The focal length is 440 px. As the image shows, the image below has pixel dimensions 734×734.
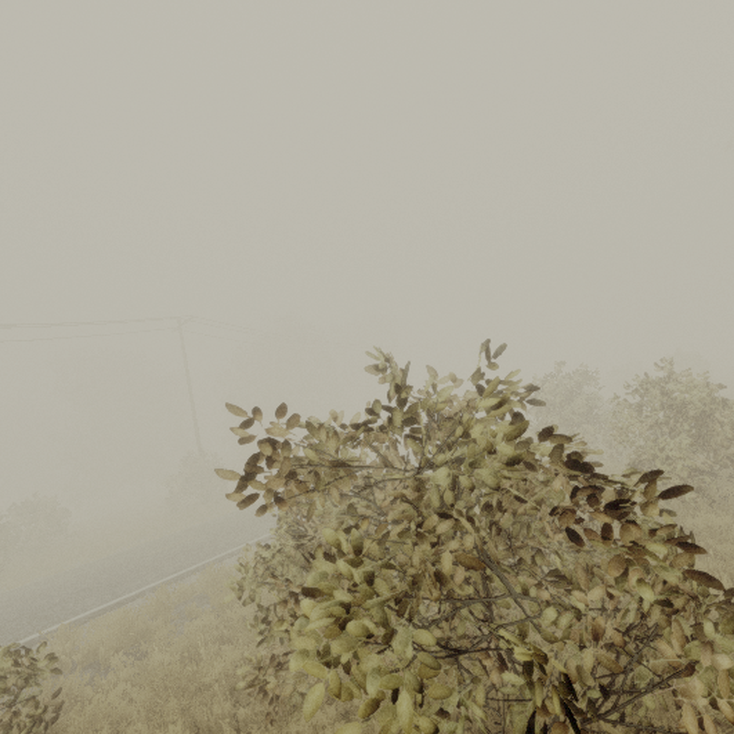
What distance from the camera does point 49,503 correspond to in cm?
2374

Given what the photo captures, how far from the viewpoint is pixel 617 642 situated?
2923 mm

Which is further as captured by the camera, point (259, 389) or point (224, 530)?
point (259, 389)

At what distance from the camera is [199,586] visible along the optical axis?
1058 centimetres

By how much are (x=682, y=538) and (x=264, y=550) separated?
4.41 m

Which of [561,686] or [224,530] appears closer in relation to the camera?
[561,686]

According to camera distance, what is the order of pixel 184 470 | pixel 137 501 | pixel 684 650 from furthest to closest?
pixel 137 501 → pixel 184 470 → pixel 684 650

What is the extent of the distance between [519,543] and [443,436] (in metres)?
1.11

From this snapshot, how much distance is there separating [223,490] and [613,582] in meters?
26.7

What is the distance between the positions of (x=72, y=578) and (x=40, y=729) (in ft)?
37.4

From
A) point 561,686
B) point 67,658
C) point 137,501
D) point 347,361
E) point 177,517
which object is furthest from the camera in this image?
point 347,361

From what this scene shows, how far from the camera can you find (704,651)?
8.28 feet

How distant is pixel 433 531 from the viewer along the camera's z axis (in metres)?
3.00

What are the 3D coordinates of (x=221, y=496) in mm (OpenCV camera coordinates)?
(-8489, 7671, 26984)

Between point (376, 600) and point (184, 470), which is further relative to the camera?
point (184, 470)

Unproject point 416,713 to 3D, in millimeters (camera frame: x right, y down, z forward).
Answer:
(281, 1902, 2477)
